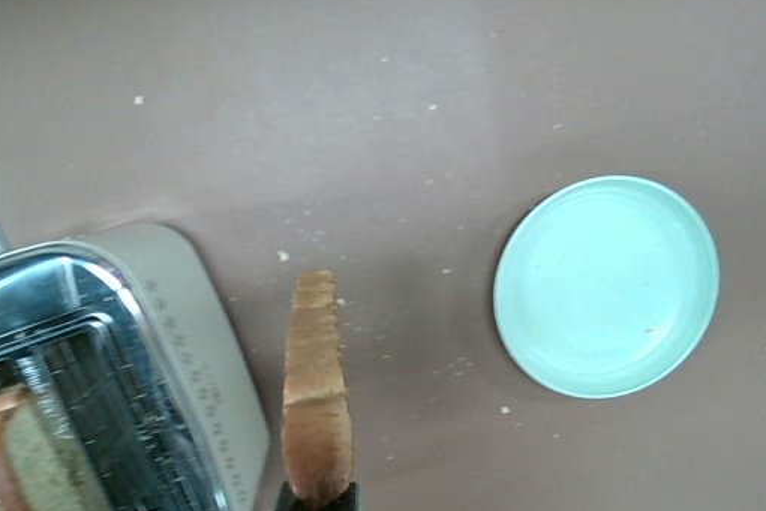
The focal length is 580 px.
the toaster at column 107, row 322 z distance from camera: 33.7 cm
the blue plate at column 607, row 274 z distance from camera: 51.9 cm
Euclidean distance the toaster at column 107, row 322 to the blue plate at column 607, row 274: 41.5 cm
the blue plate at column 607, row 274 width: 19.9 cm
